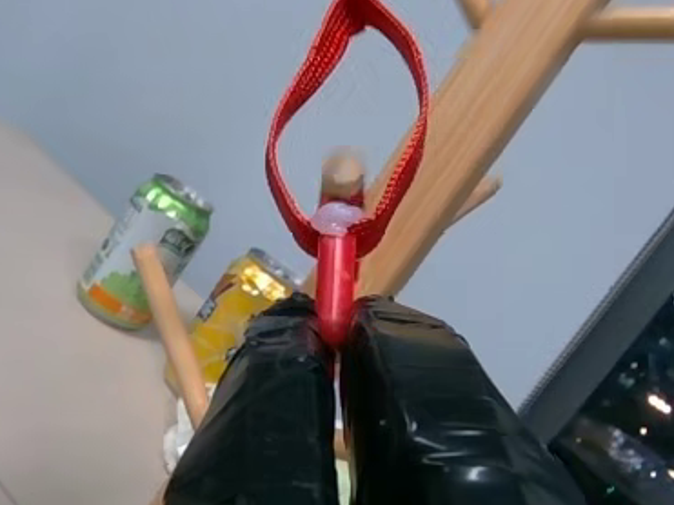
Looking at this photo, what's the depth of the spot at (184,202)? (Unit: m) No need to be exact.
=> 0.53 m
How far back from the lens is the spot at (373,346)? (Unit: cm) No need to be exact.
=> 8 cm
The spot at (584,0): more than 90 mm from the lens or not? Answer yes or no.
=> yes
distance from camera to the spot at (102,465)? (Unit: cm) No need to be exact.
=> 37 cm
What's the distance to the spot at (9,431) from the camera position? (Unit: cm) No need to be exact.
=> 34 cm
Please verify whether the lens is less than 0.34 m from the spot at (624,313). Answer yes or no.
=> no
